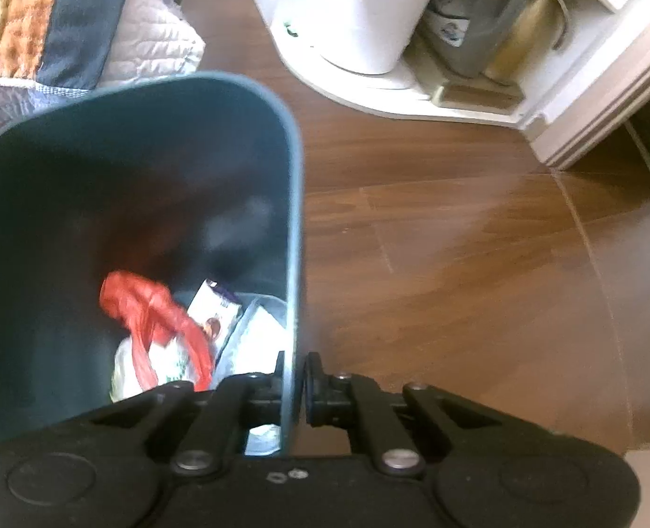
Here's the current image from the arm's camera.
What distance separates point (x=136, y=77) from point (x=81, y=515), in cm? 24.3
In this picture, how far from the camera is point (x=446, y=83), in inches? 22.6
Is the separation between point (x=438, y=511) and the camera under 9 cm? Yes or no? Yes
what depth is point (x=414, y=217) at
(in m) 0.523
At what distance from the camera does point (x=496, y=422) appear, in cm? 6.9
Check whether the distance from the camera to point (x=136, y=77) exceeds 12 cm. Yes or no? Yes
